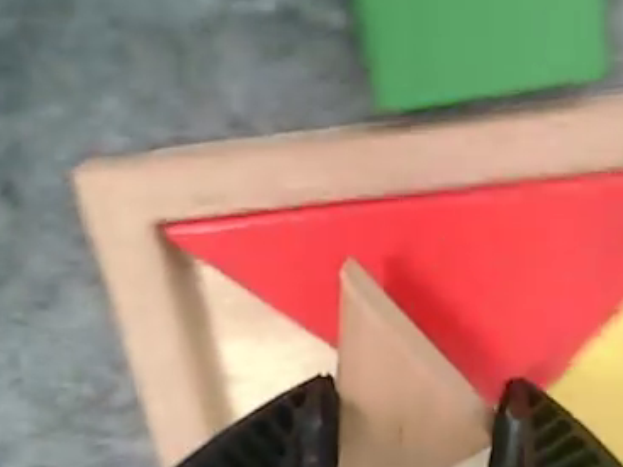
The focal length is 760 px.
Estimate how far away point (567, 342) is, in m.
0.134
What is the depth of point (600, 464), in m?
0.105
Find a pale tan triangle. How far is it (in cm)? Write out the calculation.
Pixel: (442, 416)
Edges: (340, 397), (484, 403)
Size in pixels = sqrt((484 - 340)^2 + (403 - 397)^2) = 144 px
Actual size ≈ 2.4 cm
Depth = focal length * actual size / size in pixels = 760 * 2.4 / 144 = 12.7 cm
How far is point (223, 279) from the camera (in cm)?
13.4
